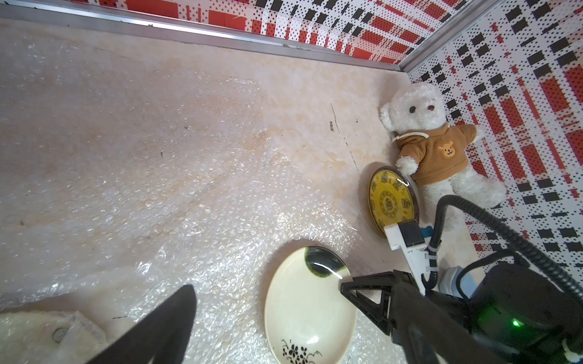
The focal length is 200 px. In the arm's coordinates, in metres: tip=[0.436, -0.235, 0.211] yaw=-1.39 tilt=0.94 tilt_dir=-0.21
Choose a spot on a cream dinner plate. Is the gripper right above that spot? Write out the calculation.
Cream dinner plate: at (310, 305)
Spot straight below the gripper: (222, 277)
Offset right in the picture ~ 0.129 m
Offset up in the picture ~ -0.039 m
Picture right, in the arm's axes = (cos(yaw), sin(yaw)) = (cos(-1.39), sin(-1.39)) = (0.180, -0.984)
Picture up, in the arm's axes = (-sin(yaw), cos(yaw)) = (0.984, 0.180)
Move = offset right * picture right + offset up * picture up = 0.129 * (0.180, -0.984) + (-0.039) * (0.984, 0.180) = (-0.015, -0.134) m
Target = tip + move = (0.436, -0.235) + (-0.015, -0.134) = (0.421, -0.369) m
Length of the move = sqrt((-0.015)**2 + (-0.134)**2) = 0.135 m
Lined up (within 0.02 m)? 0.135 >= 0.02, so no
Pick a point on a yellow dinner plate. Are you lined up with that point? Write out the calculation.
Yellow dinner plate: at (390, 196)
Spot straight below the gripper: (222, 277)
Offset right in the picture ~ 0.331 m
Offset up in the picture ~ 0.142 m
Picture right, in the arm's axes = (cos(yaw), sin(yaw)) = (cos(-1.39), sin(-1.39)) = (0.180, -0.984)
Picture up, in the arm's axes = (-sin(yaw), cos(yaw)) = (0.984, 0.180)
Move = offset right * picture right + offset up * picture up = 0.331 * (0.180, -0.984) + 0.142 * (0.984, 0.180) = (0.199, -0.300) m
Target = tip + move = (0.436, -0.235) + (0.199, -0.300) = (0.635, -0.535) m
Length of the move = sqrt(0.199**2 + (-0.300)**2) = 0.360 m
Lined up (within 0.02 m)? 0.360 >= 0.02, so no
